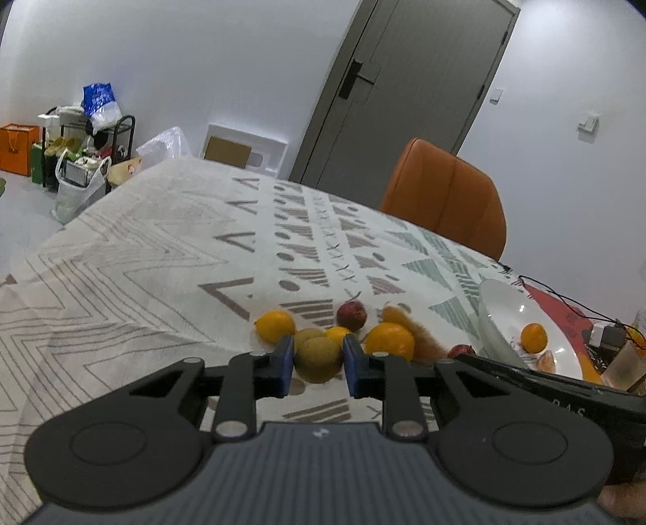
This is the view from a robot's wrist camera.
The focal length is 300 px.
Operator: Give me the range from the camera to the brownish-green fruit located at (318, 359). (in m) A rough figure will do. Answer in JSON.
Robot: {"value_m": 0.13}
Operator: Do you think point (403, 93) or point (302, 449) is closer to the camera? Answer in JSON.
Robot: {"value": "point (302, 449)"}
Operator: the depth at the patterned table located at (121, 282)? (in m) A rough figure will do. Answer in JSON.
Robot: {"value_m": 0.19}
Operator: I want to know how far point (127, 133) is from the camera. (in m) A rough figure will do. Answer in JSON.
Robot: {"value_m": 1.35}
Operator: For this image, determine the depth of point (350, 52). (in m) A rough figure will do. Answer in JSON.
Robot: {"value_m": 1.27}
